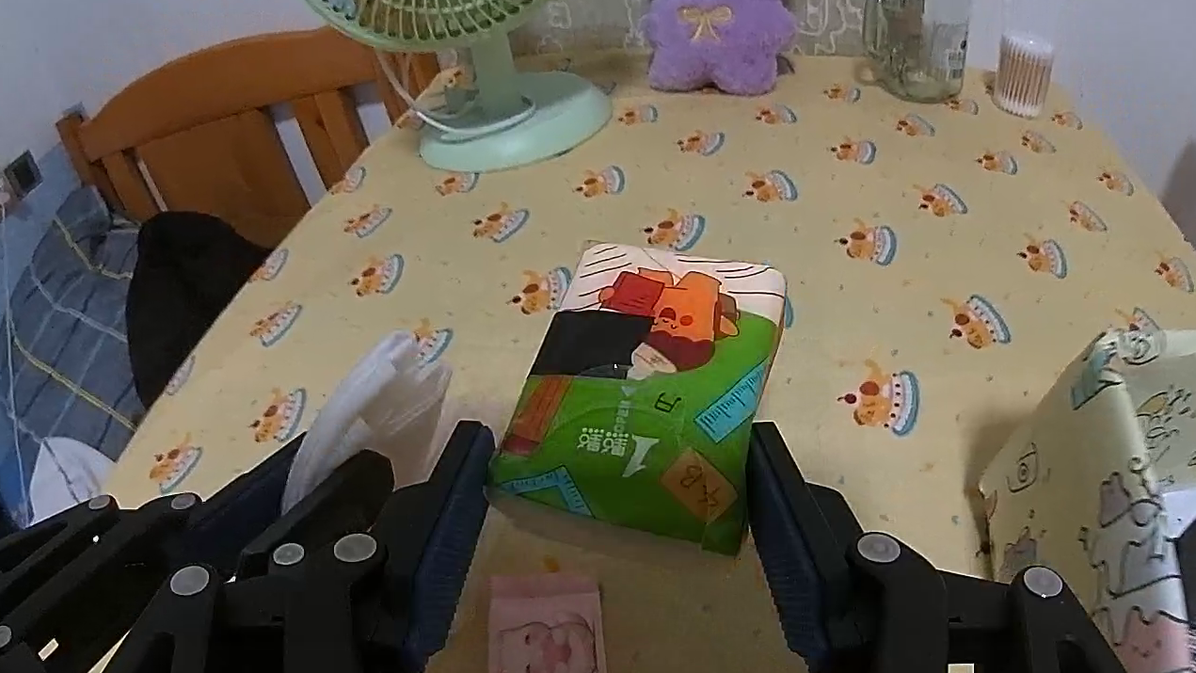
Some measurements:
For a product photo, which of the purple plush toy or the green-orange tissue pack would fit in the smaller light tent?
The green-orange tissue pack.
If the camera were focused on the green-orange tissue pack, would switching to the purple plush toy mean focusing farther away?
Yes.
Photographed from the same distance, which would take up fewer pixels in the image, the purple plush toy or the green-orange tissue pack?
The green-orange tissue pack.
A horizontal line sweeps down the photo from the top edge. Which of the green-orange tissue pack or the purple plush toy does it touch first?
The purple plush toy.
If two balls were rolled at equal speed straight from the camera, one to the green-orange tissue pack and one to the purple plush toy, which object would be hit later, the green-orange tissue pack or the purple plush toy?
The purple plush toy.
